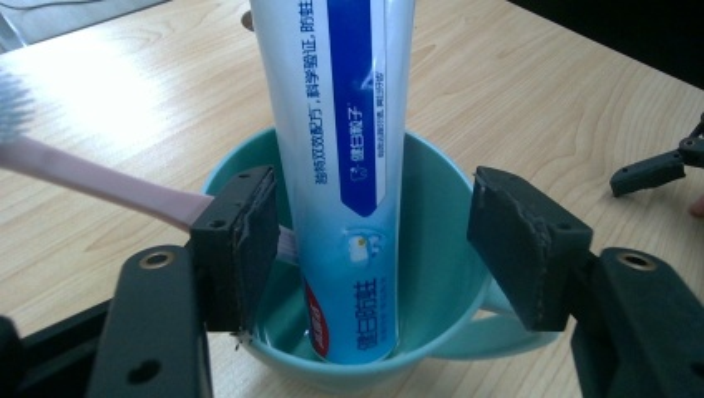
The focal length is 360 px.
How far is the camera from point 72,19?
1270 millimetres

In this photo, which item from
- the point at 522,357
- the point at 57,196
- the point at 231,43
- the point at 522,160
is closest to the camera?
the point at 522,357

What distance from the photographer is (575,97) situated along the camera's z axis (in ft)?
1.064

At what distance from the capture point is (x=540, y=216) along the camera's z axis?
0.076m

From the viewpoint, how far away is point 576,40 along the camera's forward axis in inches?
15.17

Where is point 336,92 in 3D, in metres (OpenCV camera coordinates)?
(-0.004, -0.028, 0.094)

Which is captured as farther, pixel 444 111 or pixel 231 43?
pixel 231 43

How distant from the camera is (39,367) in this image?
0.194 ft

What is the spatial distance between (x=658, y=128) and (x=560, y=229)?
0.334 meters

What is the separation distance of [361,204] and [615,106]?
1.077 feet

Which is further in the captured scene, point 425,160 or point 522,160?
point 522,160

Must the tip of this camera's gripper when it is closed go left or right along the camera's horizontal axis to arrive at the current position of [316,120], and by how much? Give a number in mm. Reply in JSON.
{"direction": "left", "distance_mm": 20}

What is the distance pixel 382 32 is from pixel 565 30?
0.407m

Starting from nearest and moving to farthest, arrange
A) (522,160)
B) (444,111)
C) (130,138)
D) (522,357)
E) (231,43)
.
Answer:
1. (522,357)
2. (130,138)
3. (522,160)
4. (444,111)
5. (231,43)

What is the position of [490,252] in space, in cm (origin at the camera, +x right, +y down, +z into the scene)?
(3.5, 1.4, 9.2)

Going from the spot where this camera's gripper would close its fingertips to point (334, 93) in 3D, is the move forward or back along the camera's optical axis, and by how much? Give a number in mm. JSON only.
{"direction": "back", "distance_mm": 17}

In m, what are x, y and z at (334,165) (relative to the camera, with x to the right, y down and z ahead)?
(-0.005, -0.010, 0.102)

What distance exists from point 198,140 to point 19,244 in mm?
113

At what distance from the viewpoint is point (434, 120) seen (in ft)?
0.938

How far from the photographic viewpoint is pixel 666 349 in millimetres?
50

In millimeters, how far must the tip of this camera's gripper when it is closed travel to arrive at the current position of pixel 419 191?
33

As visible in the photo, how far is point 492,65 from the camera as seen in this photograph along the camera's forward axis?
1.117 feet

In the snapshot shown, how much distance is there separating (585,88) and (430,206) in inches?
11.52

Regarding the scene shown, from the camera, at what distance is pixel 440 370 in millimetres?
178

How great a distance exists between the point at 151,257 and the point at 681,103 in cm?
44.9

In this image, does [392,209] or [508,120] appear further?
[508,120]

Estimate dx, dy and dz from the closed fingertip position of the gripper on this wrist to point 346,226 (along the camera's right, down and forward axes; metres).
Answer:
(-0.012, 0.006, -0.002)
